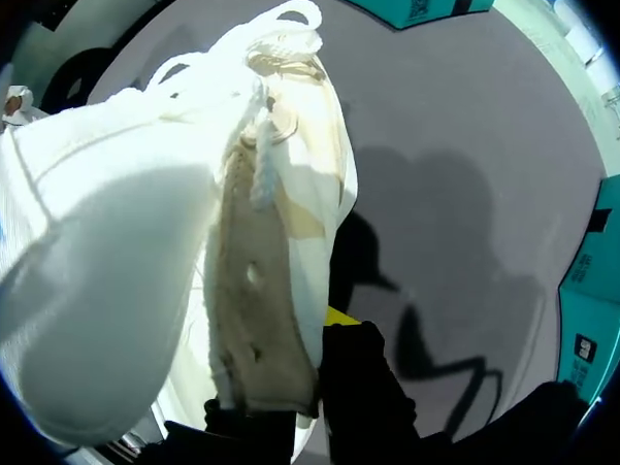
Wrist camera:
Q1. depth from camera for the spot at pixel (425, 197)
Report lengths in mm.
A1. 174 millimetres.

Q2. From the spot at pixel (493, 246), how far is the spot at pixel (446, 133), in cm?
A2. 12.2 centimetres.

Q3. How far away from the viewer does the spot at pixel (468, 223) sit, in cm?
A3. 16.5 centimetres.

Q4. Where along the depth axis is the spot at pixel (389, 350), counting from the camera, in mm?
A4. 180 millimetres.

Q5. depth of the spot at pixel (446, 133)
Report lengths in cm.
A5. 16.7 centimetres.

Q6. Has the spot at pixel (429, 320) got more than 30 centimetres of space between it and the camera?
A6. No.

